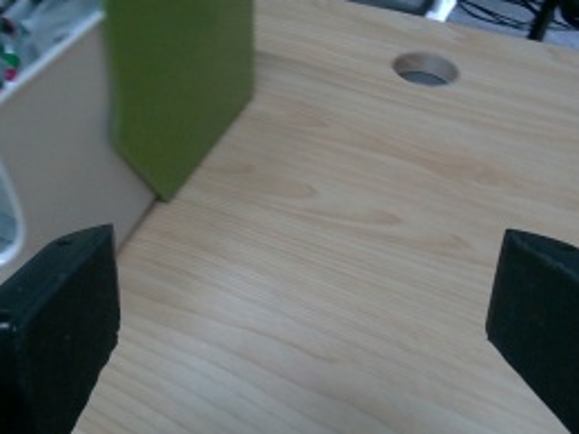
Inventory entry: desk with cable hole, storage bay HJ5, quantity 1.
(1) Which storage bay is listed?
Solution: The storage bay listed is HJ5.
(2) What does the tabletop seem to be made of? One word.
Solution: Wood
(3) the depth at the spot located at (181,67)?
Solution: 9.4in
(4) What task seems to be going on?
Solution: No clear task is visible; the open gripper is just over a mostly bare table.
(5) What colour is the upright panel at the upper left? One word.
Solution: Green
